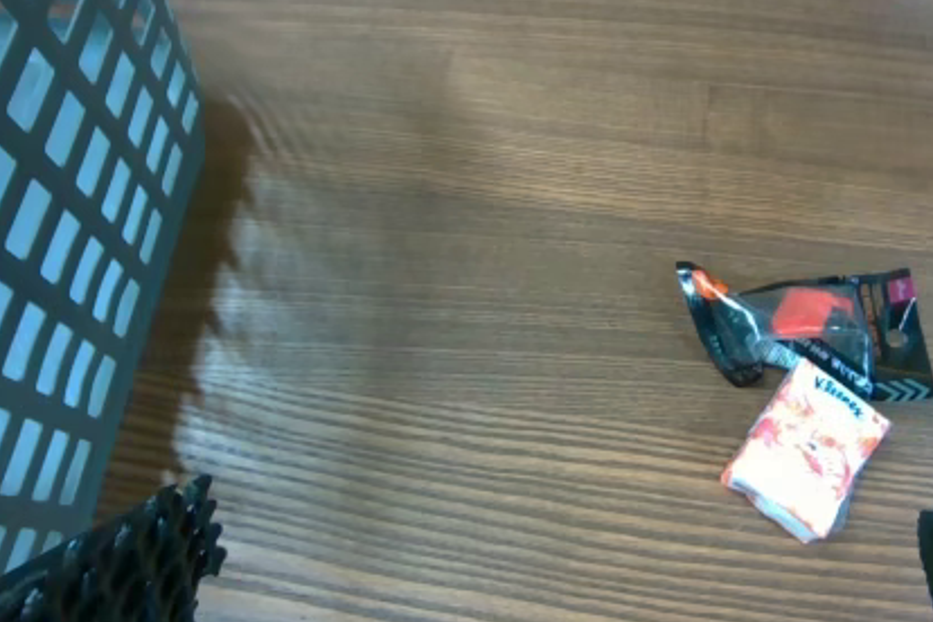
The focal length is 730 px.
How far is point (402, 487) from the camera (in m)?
0.358
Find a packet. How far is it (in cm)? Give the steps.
Location: (839, 323)
Endpoints: (697, 328), (923, 335)
Apparent span = sqrt((923 - 697)**2 + (335 - 328)**2) = 226 px
True span ~ 12.6 cm
Distance = focal length * true span / apparent span = 730 * 12.6 / 226 = 40.7 cm
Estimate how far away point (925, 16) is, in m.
0.505
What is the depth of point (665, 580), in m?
0.351
